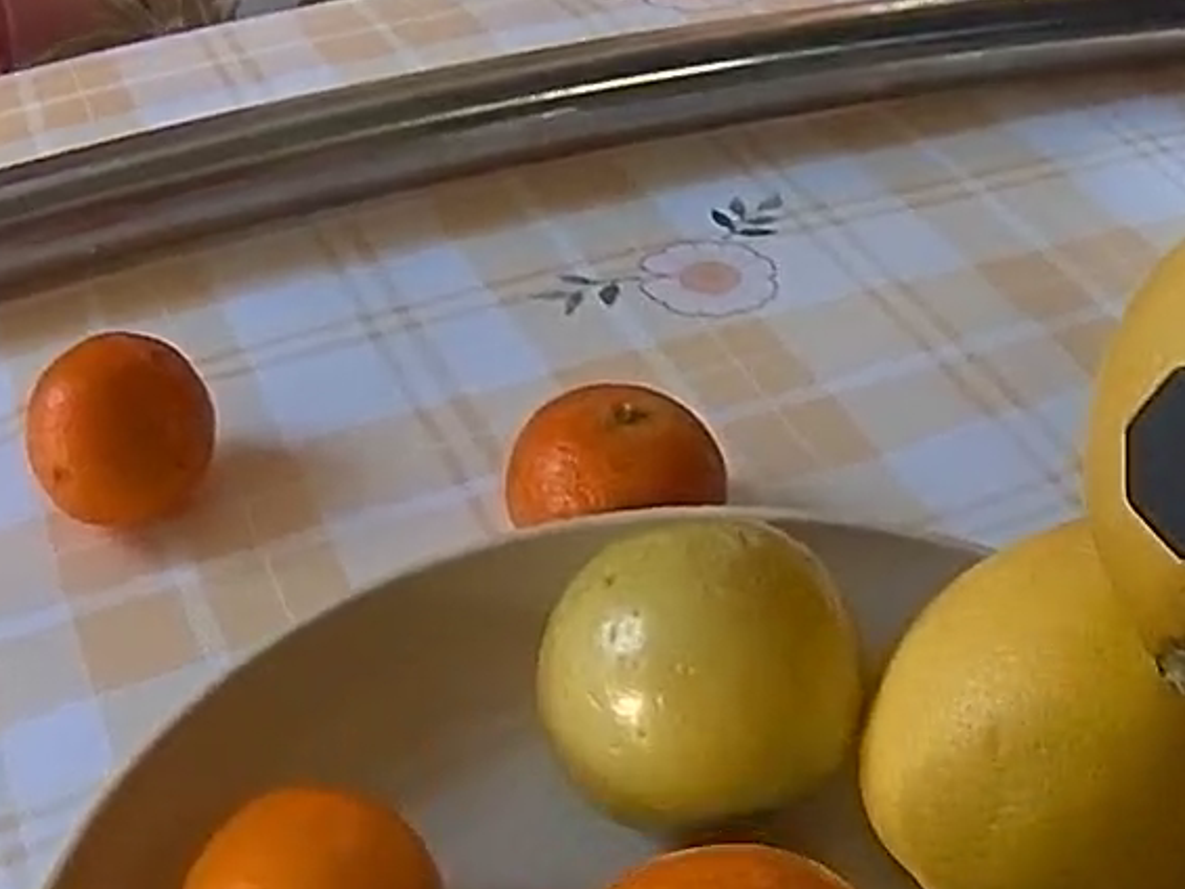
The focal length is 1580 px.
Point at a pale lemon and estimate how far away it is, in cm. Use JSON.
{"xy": [697, 674], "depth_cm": 20.7}
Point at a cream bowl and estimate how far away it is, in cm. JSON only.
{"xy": [248, 762], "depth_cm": 21.4}
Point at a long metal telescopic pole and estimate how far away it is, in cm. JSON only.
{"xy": [338, 112], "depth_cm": 33.9}
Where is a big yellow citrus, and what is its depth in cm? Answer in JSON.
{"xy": [1056, 751], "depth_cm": 19.1}
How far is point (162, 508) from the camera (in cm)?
26.9
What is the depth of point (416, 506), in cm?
28.7
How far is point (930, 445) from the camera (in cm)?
31.0
